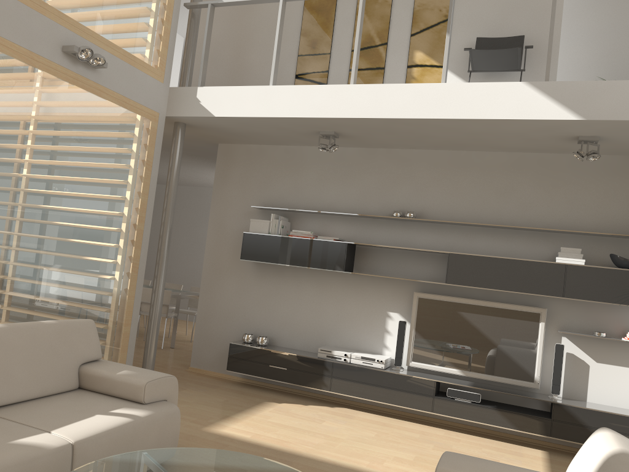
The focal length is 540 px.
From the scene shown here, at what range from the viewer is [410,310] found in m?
5.51

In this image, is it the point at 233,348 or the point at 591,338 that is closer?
the point at 591,338

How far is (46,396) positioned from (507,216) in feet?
13.7

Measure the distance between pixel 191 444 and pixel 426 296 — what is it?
2.62 m

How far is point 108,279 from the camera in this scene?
4.93 metres

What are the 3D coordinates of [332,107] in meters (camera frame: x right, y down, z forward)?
(0.16, -1.14, 4.83)

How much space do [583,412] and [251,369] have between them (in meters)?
3.16

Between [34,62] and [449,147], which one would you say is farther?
[449,147]

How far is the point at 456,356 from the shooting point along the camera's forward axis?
522 cm

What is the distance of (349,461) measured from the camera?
3972mm

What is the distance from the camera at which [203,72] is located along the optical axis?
5.45 metres

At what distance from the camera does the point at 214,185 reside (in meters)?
6.48

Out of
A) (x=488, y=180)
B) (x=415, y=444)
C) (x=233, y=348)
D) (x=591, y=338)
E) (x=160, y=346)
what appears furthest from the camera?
(x=160, y=346)

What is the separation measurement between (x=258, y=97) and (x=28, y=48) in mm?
1935

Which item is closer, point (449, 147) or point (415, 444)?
point (415, 444)

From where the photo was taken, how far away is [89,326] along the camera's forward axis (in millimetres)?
3665

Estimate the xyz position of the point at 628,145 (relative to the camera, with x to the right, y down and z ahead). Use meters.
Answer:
(2.66, -0.76, 4.62)

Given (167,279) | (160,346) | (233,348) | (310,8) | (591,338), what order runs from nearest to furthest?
(591,338) → (233,348) → (310,8) → (160,346) → (167,279)

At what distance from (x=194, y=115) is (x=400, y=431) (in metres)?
3.55

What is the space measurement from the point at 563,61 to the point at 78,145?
17.3ft

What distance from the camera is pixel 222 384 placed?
5.87 m

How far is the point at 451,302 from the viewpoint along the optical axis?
17.3 feet

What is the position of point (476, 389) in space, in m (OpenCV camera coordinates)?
(1.55, 1.47, 5.21)
